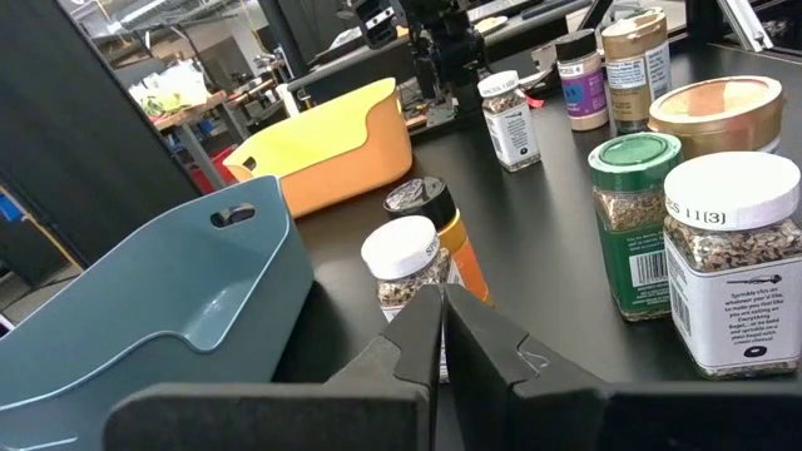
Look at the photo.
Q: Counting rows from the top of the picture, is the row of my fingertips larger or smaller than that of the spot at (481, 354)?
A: smaller
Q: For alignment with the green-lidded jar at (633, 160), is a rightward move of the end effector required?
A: yes
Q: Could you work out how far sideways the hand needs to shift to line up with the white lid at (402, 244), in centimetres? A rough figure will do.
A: left 1 centimetre
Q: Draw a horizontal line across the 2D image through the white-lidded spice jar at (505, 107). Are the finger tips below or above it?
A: below
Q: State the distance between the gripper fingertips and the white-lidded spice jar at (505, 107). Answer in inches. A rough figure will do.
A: around 15 inches
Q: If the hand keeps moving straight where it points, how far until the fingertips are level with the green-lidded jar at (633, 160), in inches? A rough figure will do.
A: around 4 inches
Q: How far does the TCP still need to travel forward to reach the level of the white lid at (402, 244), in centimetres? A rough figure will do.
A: around 11 centimetres
